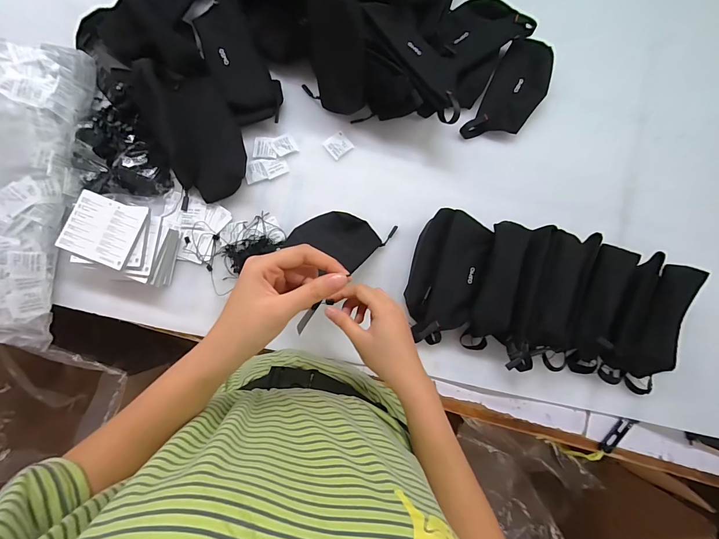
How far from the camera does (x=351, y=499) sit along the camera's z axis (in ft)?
0.734

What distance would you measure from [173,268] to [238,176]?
18.5 centimetres

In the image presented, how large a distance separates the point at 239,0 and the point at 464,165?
47.8 cm

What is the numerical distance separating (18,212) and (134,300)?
0.631 feet

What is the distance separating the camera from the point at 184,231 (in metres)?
0.552

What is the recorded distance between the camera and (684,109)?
58.9 centimetres

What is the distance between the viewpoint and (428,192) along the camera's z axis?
593 mm

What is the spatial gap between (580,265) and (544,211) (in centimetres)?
15.3

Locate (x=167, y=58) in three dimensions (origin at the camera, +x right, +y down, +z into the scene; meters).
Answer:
(-0.297, -0.328, 0.520)

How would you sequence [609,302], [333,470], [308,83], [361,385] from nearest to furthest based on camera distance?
1. [333,470]
2. [361,385]
3. [609,302]
4. [308,83]

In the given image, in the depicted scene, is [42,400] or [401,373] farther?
[42,400]

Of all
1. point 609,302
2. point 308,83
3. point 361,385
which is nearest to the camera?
point 361,385

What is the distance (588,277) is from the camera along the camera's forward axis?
0.506 meters

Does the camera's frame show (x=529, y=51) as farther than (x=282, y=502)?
Yes

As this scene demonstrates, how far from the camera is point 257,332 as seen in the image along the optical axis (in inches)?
10.29

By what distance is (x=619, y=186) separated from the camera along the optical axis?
61.6 cm

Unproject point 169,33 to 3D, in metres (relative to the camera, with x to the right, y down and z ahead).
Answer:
(-0.299, -0.371, 0.527)

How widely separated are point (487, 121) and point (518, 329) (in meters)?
0.366

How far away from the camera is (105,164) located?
513 millimetres

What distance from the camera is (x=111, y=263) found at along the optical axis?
484mm

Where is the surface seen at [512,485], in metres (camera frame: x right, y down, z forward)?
(0.446, 0.630, 0.975)

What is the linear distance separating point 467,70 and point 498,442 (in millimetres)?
1000

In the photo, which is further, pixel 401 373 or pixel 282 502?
pixel 401 373
